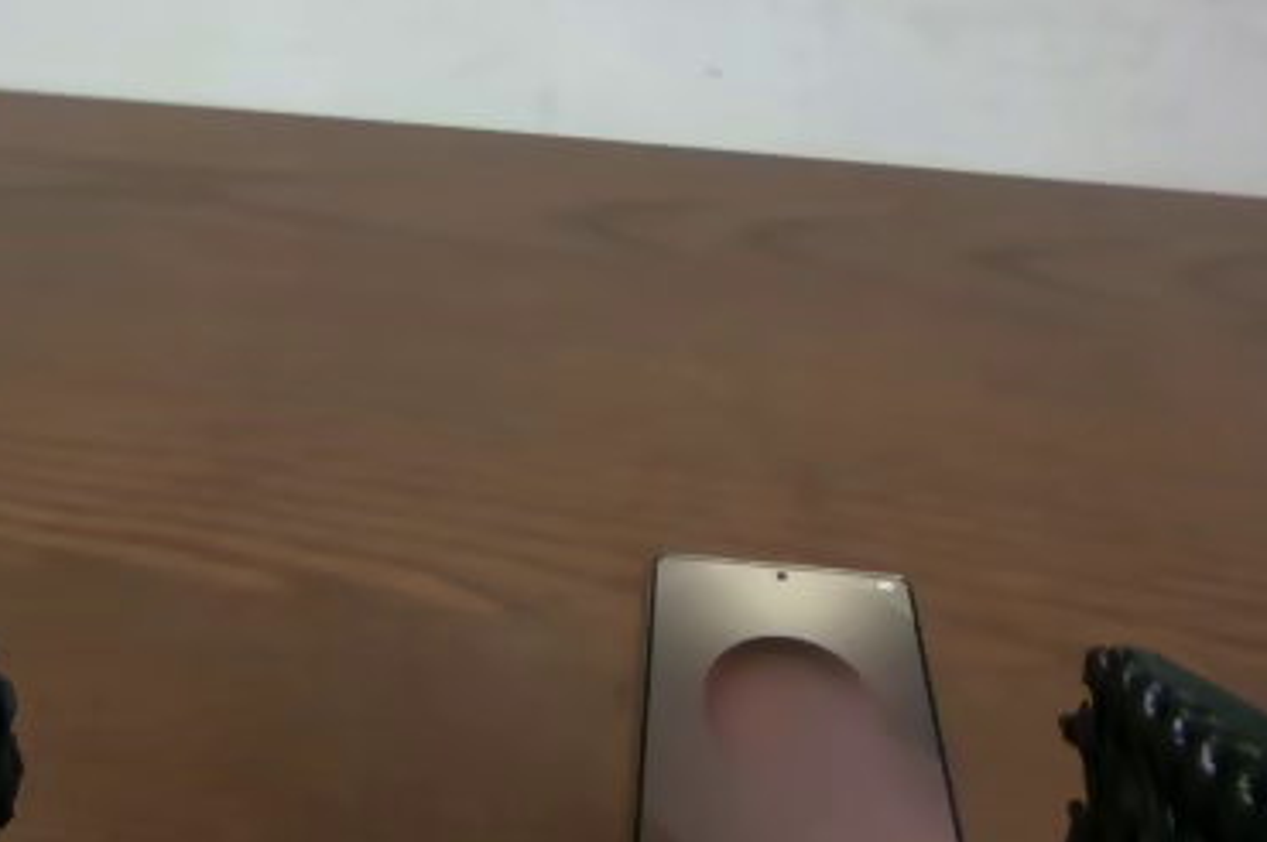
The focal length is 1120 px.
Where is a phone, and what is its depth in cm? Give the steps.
Position in the image: (799, 830)
Edges: (642, 741), (939, 741)
Apparent size = 939 - 642 = 297 px
True size: about 7.7 cm
Distance from the camera = focal length * true size / apparent size = 1120 * 7.7 / 297 = 29.0 cm
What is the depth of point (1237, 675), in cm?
31.9
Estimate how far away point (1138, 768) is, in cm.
8.7
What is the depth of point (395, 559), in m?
0.338
